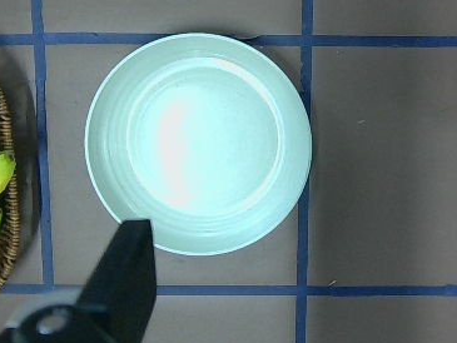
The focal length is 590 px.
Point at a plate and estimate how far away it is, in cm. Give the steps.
Pixel: (199, 147)
Edges: (85, 144), (311, 144)
Size in pixels = 311 − 85 = 226 px
Actual size ≈ 19.5 cm
Depth = focal length × actual size / size in pixels = 590 × 19.5 / 226 = 50.9 cm
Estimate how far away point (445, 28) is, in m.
0.522
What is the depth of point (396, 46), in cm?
52.4
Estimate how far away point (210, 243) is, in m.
0.525
